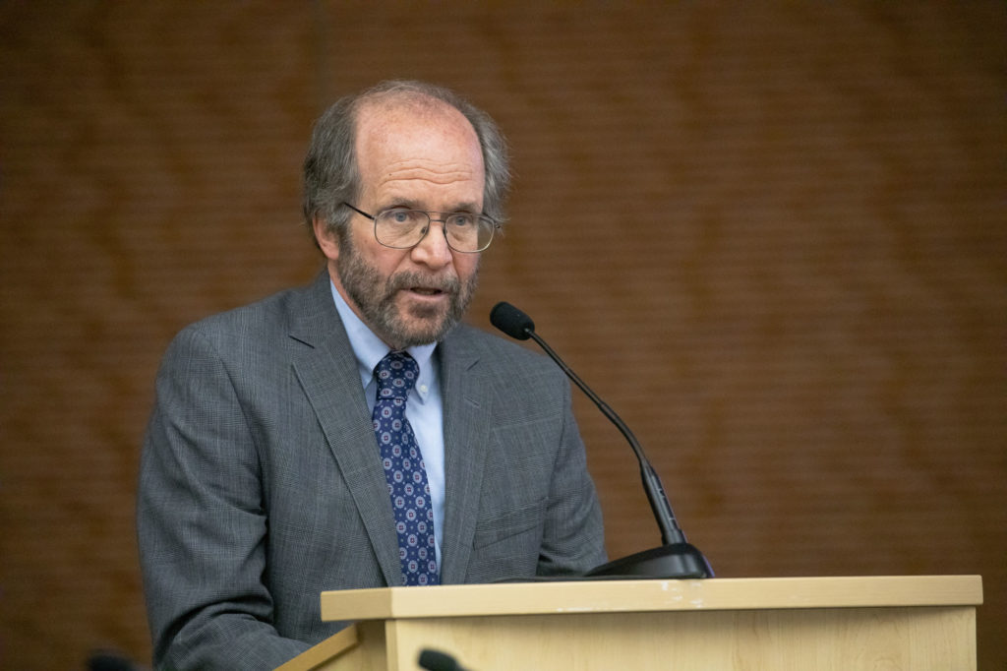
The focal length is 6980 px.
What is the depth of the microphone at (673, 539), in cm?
636.1
